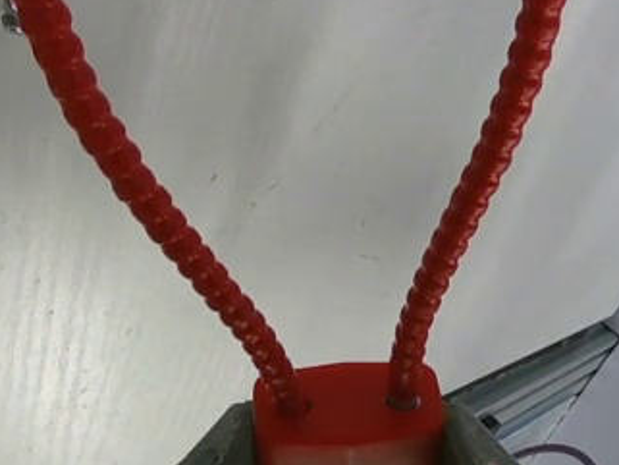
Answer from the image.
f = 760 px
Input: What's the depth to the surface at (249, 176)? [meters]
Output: Its depth is about 0.213 meters.
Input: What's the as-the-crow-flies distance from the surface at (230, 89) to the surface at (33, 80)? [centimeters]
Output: Around 5.0 centimeters, point to point.
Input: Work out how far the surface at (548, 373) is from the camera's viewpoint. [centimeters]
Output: I'd estimate 57.6 centimeters.
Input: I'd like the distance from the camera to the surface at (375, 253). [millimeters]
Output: It's about 288 millimeters away.
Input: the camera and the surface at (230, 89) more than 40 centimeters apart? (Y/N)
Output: N
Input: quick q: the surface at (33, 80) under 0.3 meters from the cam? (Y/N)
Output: Y
